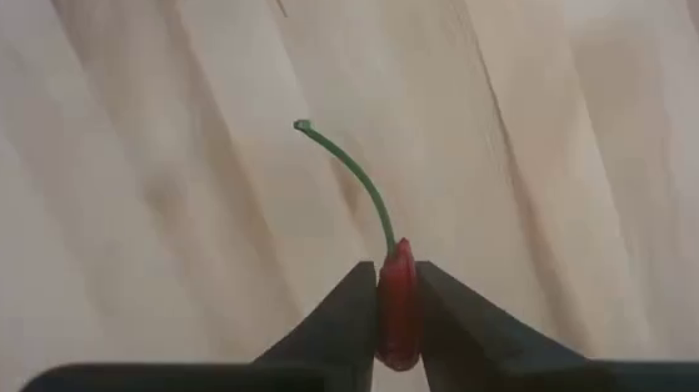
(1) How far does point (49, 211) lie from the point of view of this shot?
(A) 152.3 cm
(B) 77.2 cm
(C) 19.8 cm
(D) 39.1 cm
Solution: (C)
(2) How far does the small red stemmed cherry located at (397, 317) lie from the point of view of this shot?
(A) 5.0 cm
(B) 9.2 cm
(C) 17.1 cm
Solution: (B)
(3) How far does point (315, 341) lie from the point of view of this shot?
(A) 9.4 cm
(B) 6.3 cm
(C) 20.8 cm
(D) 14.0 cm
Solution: (B)
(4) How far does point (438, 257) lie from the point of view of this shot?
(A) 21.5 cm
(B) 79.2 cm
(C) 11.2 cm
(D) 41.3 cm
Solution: (A)
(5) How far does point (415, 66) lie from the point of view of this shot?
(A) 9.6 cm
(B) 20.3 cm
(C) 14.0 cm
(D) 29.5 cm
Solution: (B)
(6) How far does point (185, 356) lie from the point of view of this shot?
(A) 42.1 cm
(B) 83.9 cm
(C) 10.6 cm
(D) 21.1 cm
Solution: (D)
